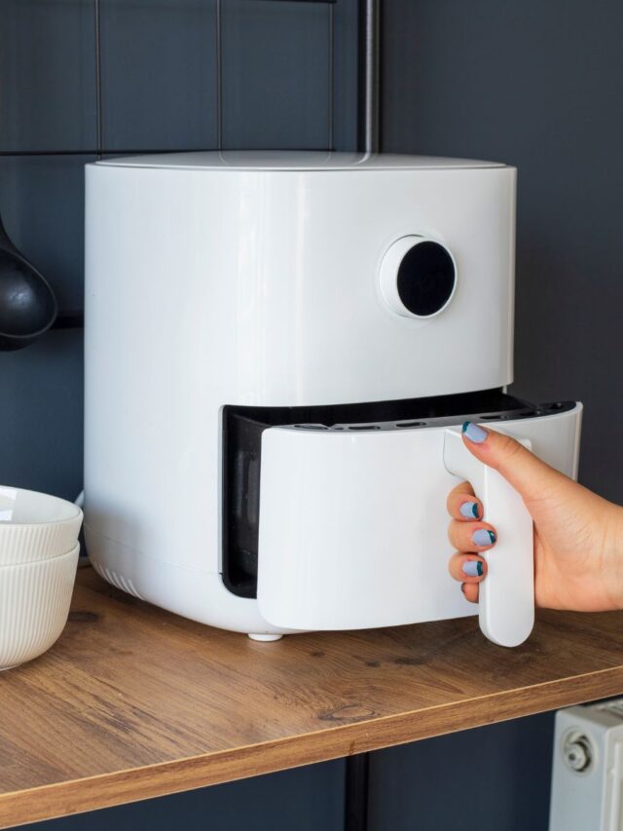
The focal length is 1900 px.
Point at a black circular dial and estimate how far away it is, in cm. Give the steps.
Position in the image: (425, 279)
Edges: (420, 317), (431, 242)
Apparent size = sqrt((431 - 420)^2 + (317 - 242)^2) = 76 px
True size: about 4.7 cm
Distance = focal length * true size / apparent size = 1900 * 4.7 / 76 = 117.5 cm
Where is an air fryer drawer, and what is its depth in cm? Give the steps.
Position in the image: (350, 425)
Edges: (225, 489), (572, 404)
Apparent size = sqrt((572 - 225)^2 + (489 - 404)^2) = 357 px
True size: about 22.5 cm
Distance = focal length * true size / apparent size = 1900 * 22.5 / 357 = 119.7 cm
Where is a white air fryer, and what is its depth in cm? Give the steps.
Position in the image: (303, 387)
Edges: (240, 153), (369, 624)
Apparent size = sqrt((369 - 240)^2 + (624 - 153)^2) = 488 px
True size: about 30.1 cm
Distance = focal length * true size / apparent size = 1900 * 30.1 / 488 = 117.2 cm
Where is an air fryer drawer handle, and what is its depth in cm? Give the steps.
Position in the image: (506, 552)
Edges: (456, 430), (522, 642)
Apparent size = sqrt((522 - 456)^2 + (642 - 430)^2) = 222 px
True size: about 13.4 cm
Distance = focal length * true size / apparent size = 1900 * 13.4 / 222 = 114.7 cm
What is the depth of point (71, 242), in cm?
142.5
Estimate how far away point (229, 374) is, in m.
1.167
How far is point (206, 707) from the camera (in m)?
1.125
